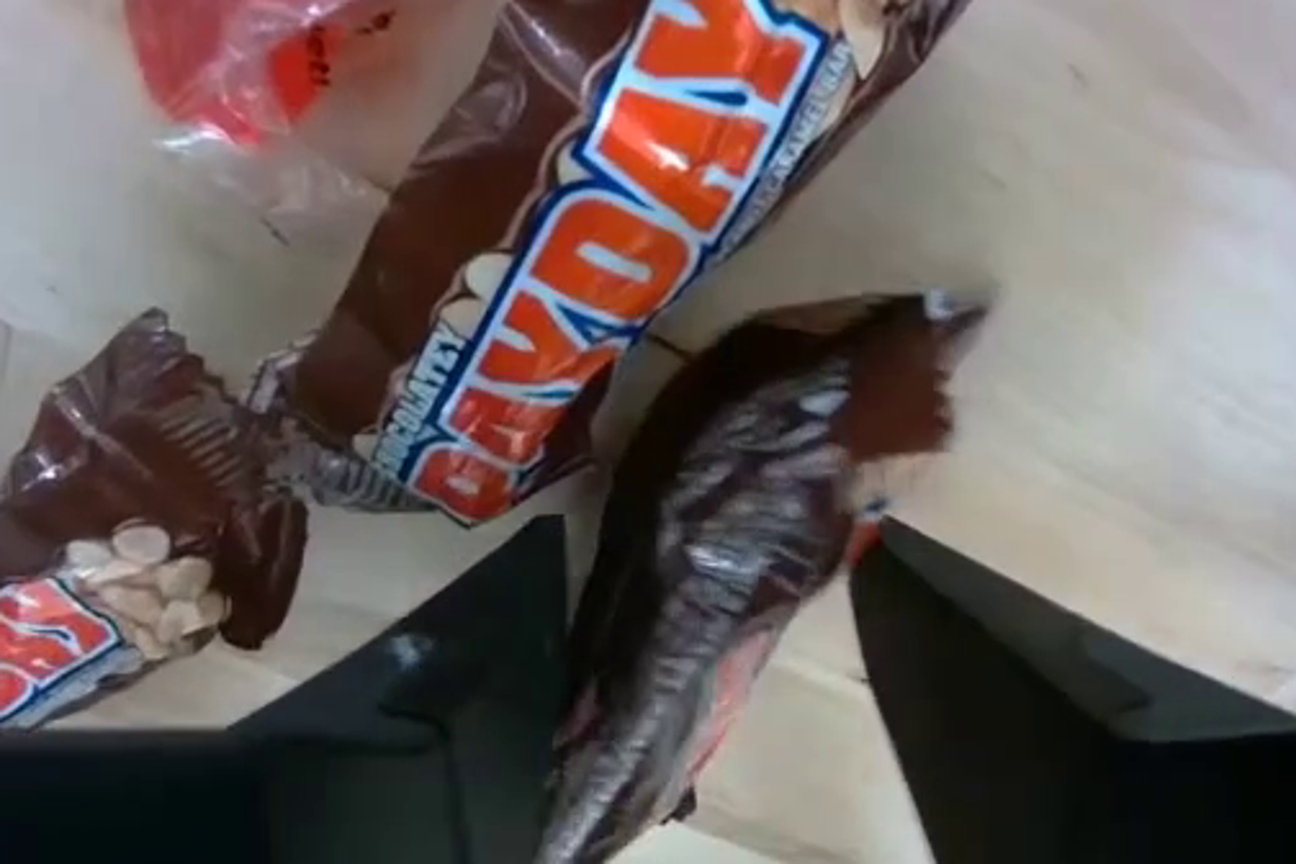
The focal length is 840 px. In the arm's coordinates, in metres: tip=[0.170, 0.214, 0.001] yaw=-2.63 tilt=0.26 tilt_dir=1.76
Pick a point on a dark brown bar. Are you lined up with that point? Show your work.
Dark brown bar: at (731, 577)
Going straight down, the gripper lands at: (733, 561)
Error right in the image ≈ -0.001 m
Error up in the image ≈ 0.014 m
Image right, in the arm's axes = (cos(yaw), sin(yaw)) = (cos(-2.63), sin(-2.63)) = (-0.872, -0.490)
Image up, in the arm's axes = (-sin(yaw), cos(yaw)) = (0.490, -0.872)
Move = error right × image right + error up × image up = -0.001 × (-0.872, -0.490) + 0.014 × (0.490, -0.872) = (0.008, -0.012) m
Target = tip + move = (0.170, 0.214) + (0.008, -0.012) = (0.178, 0.202) m
Distance to move = √(0.008² + (-0.012)²) = 0.014 m
Lined up (within 0.02 m)? 0.014 < 0.02, so yes
